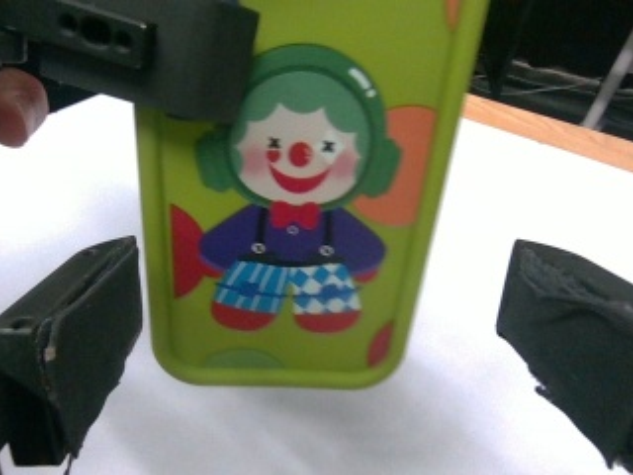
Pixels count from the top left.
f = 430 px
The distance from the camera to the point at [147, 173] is 9.5 centimetres.
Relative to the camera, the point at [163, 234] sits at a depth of 9.6 centimetres.
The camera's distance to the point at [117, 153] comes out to 36.8 centimetres.
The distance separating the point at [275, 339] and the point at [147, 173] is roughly 5.9 centimetres.
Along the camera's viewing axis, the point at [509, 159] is 38.2 centimetres out.
